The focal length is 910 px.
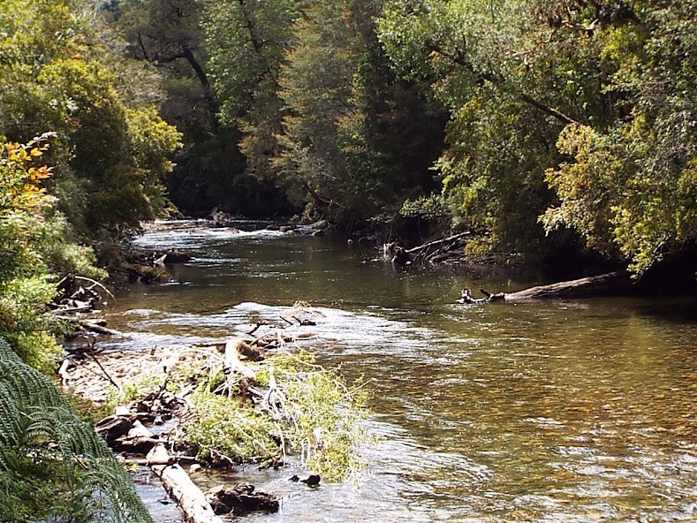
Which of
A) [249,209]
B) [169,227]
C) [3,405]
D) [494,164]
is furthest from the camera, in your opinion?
[249,209]

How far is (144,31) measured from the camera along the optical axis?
211ft

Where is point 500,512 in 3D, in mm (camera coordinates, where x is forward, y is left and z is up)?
(8061, -1354, -2239)

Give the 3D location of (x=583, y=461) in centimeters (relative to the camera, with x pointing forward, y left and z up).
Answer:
(939, -245, -208)

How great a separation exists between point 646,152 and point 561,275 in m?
9.28

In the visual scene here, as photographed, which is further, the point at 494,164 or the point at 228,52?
the point at 228,52

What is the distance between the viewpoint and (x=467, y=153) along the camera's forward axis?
28982 millimetres

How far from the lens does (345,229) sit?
47719 millimetres

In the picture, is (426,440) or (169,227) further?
(169,227)

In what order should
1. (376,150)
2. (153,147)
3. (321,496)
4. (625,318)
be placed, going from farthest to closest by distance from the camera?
(376,150), (153,147), (625,318), (321,496)

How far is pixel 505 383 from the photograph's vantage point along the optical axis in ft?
42.8

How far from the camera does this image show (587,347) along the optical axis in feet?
51.6

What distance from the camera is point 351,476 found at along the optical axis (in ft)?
29.9

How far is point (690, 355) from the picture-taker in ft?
48.4

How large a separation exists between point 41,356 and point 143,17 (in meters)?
58.5

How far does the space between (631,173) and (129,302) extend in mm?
12559

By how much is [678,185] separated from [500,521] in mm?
12371

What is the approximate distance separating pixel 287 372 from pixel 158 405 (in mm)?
1807

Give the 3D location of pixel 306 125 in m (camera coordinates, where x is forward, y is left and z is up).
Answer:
(45.28, 2.05, 6.74)

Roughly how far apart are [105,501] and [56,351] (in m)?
6.16

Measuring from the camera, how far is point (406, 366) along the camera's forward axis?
14.5 meters

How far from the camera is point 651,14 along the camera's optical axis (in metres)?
19.9

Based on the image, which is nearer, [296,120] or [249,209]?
[296,120]
